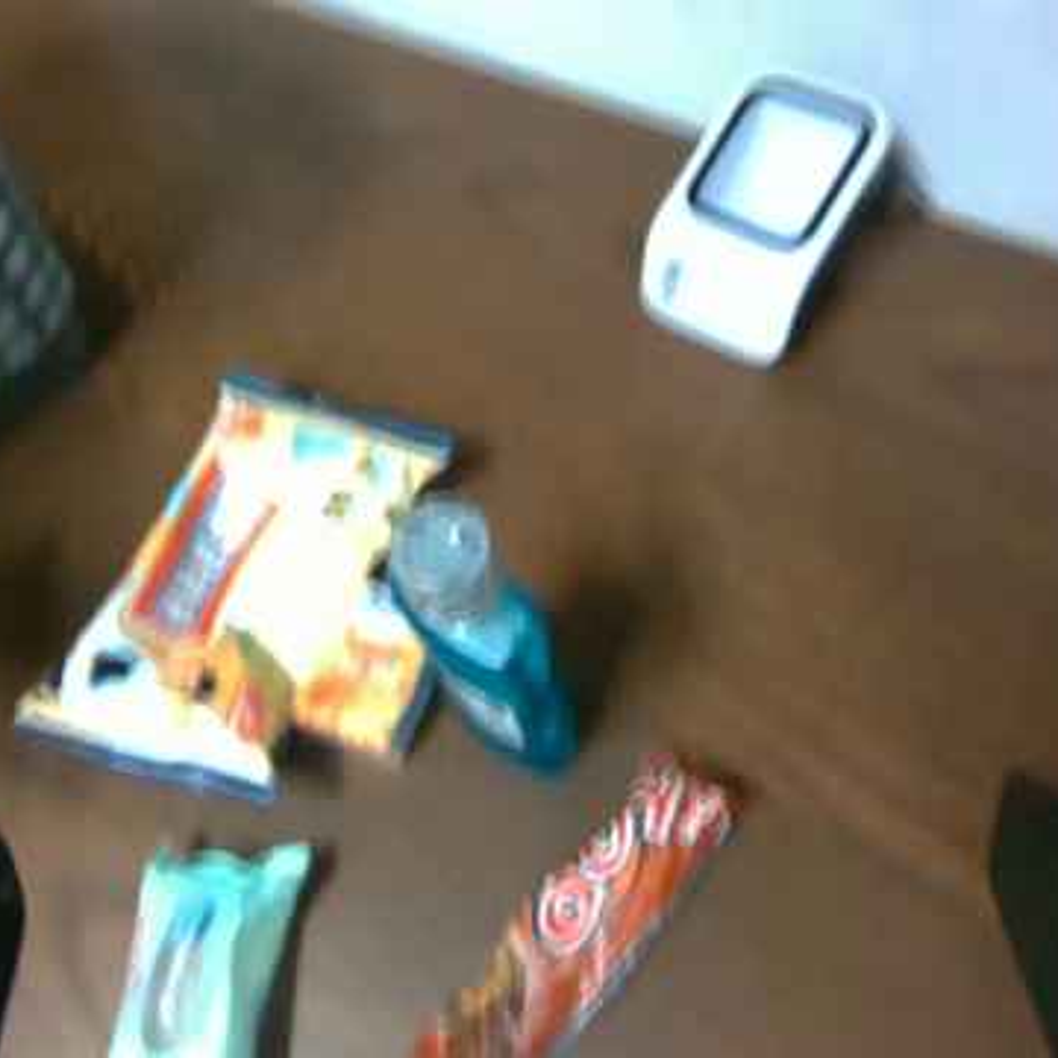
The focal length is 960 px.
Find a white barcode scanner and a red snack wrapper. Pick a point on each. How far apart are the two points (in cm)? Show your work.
White barcode scanner: at (783, 177), depth: about 48.1 cm
Red snack wrapper: at (580, 930), depth: about 37.7 cm
Offset in the image plane: about 35.5 cm
Depth offset = 48.1 - 37.7 = 10.4 cm
Straight-line distance = sqrt(offset in the image plane^2 + depth offset^2) = sqrt(35.5^2 + 10.4^2) = 37.0 cm
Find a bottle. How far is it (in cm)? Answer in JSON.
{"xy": [474, 615], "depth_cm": 31.1}
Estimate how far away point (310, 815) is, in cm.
43.9
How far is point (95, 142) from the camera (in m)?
0.699
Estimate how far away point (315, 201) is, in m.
0.636
